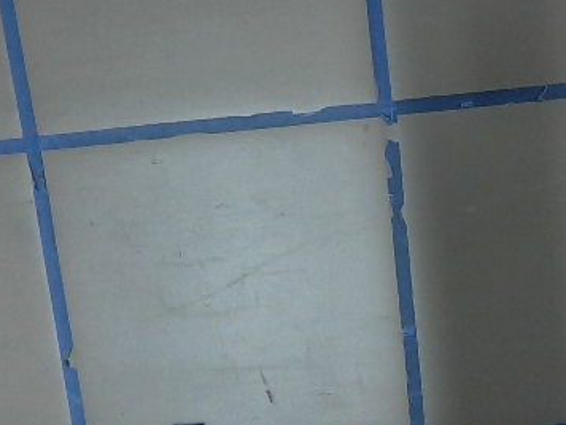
[request] How far is the spot at pixel (191,363) from me, looking through this camera? A rough figure will do.
[reply] 547mm
[request] For the log: distance between the spot at pixel (325,214) and the spot at pixel (70,139)? A rough figure will do.
[reply] 178mm
[request] What distance is the spot at pixel (466,67) from the camera at? A rough figure will do.
[reply] 472mm
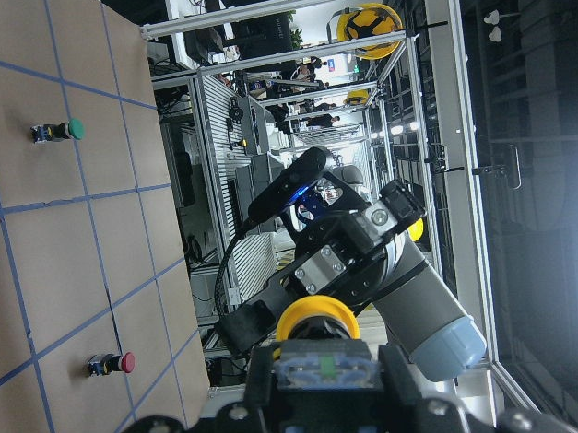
[request] How far is the spot at pixel (417,320) from me, looking through this camera? A rough figure will do.
[reply] 396mm
[request] For the log: distance between the spot at pixel (417,320) and the spot at pixel (430,411)? A rough figure will do.
[reply] 305mm
[request] What distance is the spot at pixel (266,398) from the camera at? A rough figure will do.
[reply] 117mm
